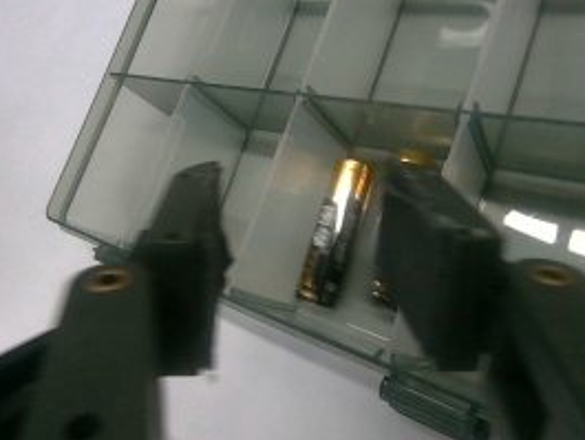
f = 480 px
(1) How much extra distance from the camera does the point at <281, 69> have compared with the point at <431, 76>? A rough figure will do. Write numbers in words.
Solution: three centimetres
(2) Give me the depth of the battery at pixel <332, 233>. A rough figure will do. Write numbers in words.
Solution: sixteen centimetres
(3) Let me know the depth of the point at <142, 120>. A rough figure will do. Write numbers in words.
Solution: twenty-three centimetres
